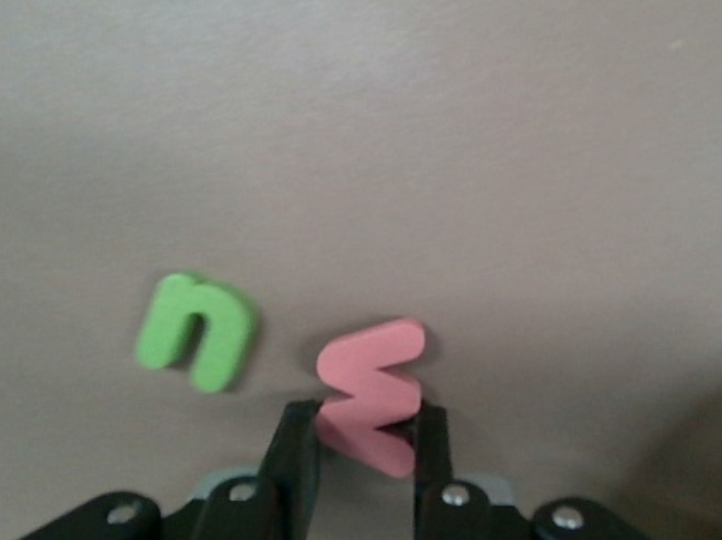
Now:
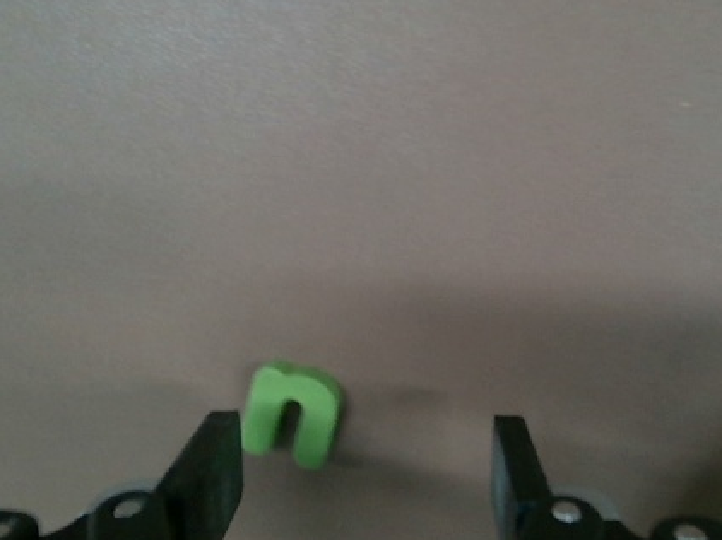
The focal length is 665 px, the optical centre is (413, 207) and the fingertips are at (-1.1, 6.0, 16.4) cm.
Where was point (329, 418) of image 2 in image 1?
[237, 339]
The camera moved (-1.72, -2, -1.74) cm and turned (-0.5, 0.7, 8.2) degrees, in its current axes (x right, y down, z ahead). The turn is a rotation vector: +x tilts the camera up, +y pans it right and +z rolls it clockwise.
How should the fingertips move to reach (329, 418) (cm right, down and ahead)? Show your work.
In image 1: (237, 339)
Lens distortion: small
With the camera's turn undone = (237, 339) rotated by (0.5, -0.7, -8.2) degrees = (249, 358)
Disparity in x = 249 - 329 = -80 px
Pixels from centre = 249 - 413 = -164 px
Depth = (focal length · move right - pixels from centre · move ahead) / disparity = (665 · (-1.72) - (-164) · (-1.74)) / (-80) = (-1143.8 - 285.36) / (-80) = -1429.16 / (-80) = 17.9 cm
Right of the camera = (x - centre x) · depth / focal length = (329 - 413) · 17.9 / 665 = -2.3 cm
Down from the camera = (y - centre y) · depth / focal length = (418 - 207) · 17.9 / 665 = 5.7 cm
From the fingertips = (right, down, depth) - fingertips = (-2.3, 5.7, 17.9) - (-1.1, 6.0, 16.4) = (-1.2, -0.3, 1.5) cm
If I closed now, would that point be between the fingertips? maybe
